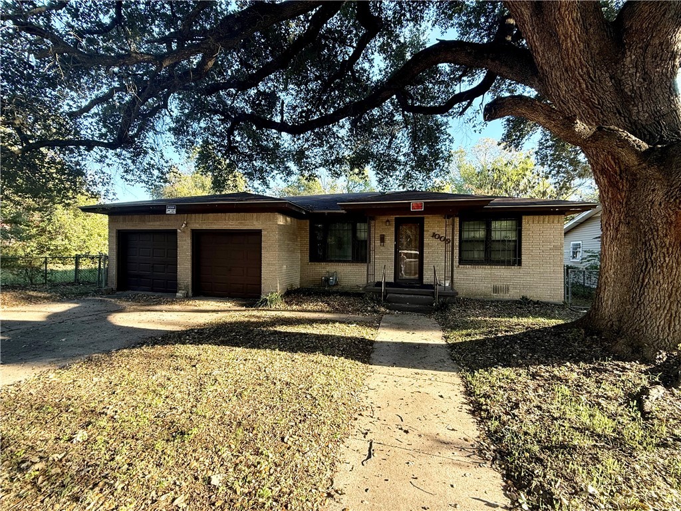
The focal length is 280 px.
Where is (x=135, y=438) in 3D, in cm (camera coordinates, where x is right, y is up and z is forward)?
(-174, -155, 236)

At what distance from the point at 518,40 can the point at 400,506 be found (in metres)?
10.1

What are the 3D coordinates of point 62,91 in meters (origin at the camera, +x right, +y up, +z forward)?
(-6.15, 3.62, 6.14)

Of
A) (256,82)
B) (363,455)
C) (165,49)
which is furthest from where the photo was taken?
(256,82)

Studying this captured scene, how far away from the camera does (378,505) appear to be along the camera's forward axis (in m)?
1.81

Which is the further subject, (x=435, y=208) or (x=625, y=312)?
(x=435, y=208)

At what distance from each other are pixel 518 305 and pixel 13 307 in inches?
564

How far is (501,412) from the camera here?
2855mm

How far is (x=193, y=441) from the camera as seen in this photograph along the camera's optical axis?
2.32m

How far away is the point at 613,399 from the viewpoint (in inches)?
119

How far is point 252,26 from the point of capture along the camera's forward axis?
5.88m

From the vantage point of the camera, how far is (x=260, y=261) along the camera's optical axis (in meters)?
9.11

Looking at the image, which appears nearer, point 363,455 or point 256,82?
point 363,455

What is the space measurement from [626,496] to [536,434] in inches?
26.2

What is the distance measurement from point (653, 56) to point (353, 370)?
6.47 metres

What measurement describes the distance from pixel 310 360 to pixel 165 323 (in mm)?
4171

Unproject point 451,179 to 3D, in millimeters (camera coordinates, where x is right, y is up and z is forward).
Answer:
(11840, 8093, 29547)

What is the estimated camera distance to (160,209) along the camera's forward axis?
9.69m

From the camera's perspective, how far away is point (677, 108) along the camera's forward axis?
4129 millimetres

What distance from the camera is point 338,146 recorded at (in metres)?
10.3

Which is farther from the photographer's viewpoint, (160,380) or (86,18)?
(86,18)

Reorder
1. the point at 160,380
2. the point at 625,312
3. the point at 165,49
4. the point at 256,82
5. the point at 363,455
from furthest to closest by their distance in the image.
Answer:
the point at 256,82, the point at 165,49, the point at 625,312, the point at 160,380, the point at 363,455

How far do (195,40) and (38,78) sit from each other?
3437 mm
